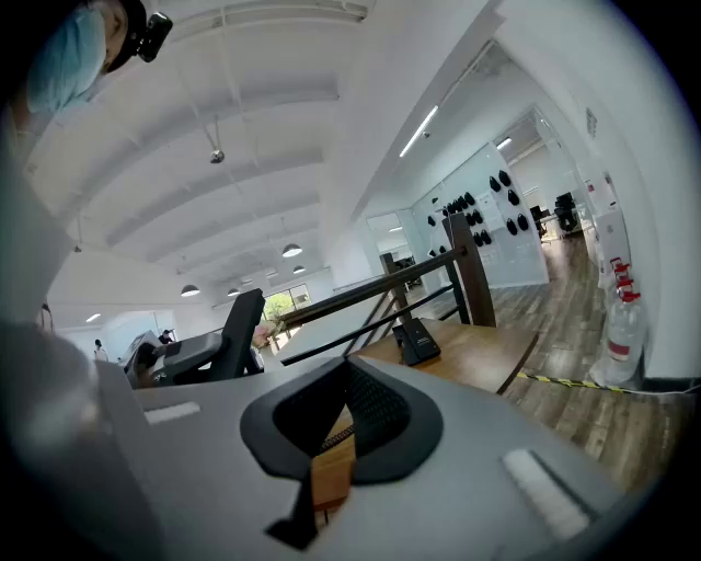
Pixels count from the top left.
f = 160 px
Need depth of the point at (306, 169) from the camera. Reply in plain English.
In camera coordinates, the point at (306, 169) has a depth of 333 centimetres.

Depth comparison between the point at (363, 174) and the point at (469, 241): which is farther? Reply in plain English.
Between the point at (363, 174) and the point at (469, 241), the object deeper in the scene is the point at (363, 174).

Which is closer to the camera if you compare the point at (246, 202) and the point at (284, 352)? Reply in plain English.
Between the point at (246, 202) and the point at (284, 352), the one that comes first in depth is the point at (284, 352).

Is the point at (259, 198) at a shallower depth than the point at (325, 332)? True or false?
False

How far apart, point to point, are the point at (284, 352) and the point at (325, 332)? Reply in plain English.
Going straight from the point at (284, 352) to the point at (325, 332) covers 67 centimetres.

